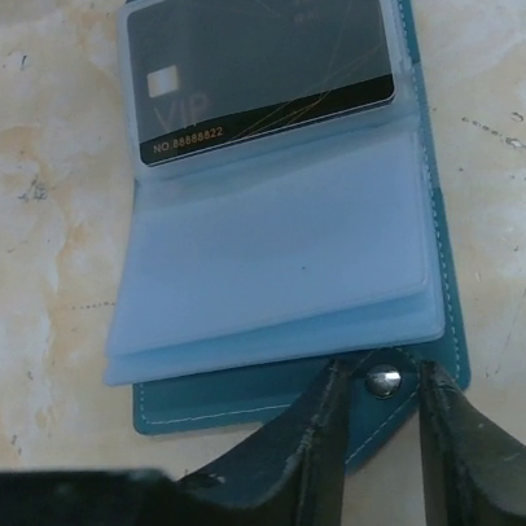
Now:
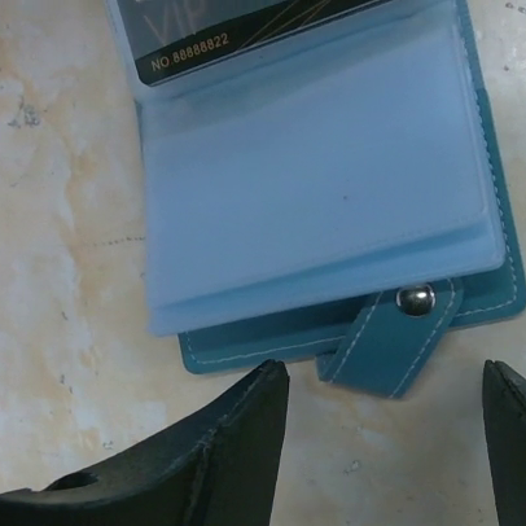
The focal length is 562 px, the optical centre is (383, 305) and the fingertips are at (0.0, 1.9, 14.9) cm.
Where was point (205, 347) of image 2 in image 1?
[156, 408]
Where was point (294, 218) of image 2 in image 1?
[258, 283]
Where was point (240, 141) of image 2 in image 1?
[220, 216]
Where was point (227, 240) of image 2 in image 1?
[193, 299]
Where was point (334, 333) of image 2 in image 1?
[284, 401]
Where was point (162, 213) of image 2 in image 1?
[139, 274]
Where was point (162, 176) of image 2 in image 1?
[146, 241]
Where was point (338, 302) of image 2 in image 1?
[291, 364]
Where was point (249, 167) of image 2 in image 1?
[225, 238]
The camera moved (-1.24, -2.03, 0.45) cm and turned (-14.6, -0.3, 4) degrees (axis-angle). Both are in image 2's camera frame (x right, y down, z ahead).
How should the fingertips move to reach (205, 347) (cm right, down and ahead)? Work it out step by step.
Same point in image 1: (156, 408)
Lens distortion: small
With the camera's turn undone = (156, 408) rotated by (14.6, 0.3, -4) degrees = (166, 279)
Parallax in y = 279 - 347 = -68 px
Pixels from centre = 279 - 305 = -26 px
Depth = (focal length · move down - pixels from centre · move ahead) / parallax = (562 · (-2.03) - (-26) · 0.45) / (-68) = (-1140.86 - (-11.7)) / (-68) = -1129.16 / (-68) = 16.6 cm
Right of the camera = (x - centre x) · depth / focal length = (205 - 383) · 16.6 / 562 = -5.3 cm
Down from the camera = (y - centre y) · depth / focal length = (347 - 305) · 16.6 / 562 = 1.2 cm
From the fingertips = (right, down, depth) - fingertips = (-5.3, 1.2, 16.6) - (0.0, 1.9, 14.9) = (-5.3, -0.7, 1.7) cm
Is that point where the fingertips would close? no
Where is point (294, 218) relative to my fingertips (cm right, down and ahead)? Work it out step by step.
Same point in image 1: (258, 283)
Lens distortion: small
With the camera's turn undone = (258, 283) rotated by (14.6, 0.3, -4) degrees = (250, 144)
Parallax in y = 144 - 218 = -74 px
Pixels from centre = 144 - 305 = -161 px
Depth = (focal length · move down - pixels from centre · move ahead) / parallax = (562 · (-2.03) - (-161) · 0.45) / (-74) = (-1140.86 - (-72.45)) / (-74) = -1068.41 / (-74) = 14.4 cm
Right of the camera = (x - centre x) · depth / focal length = (294 - 383) · 14.4 / 562 = -2.3 cm
Down from the camera = (y - centre y) · depth / focal length = (218 - 305) · 14.4 / 562 = -2.2 cm
From the fingertips = (right, down, depth) - fingertips = (-2.3, -2.2, 14.4) - (0.0, 1.9, 14.9) = (-2.3, -4.1, -0.5) cm
Is that point where the fingertips would close? no
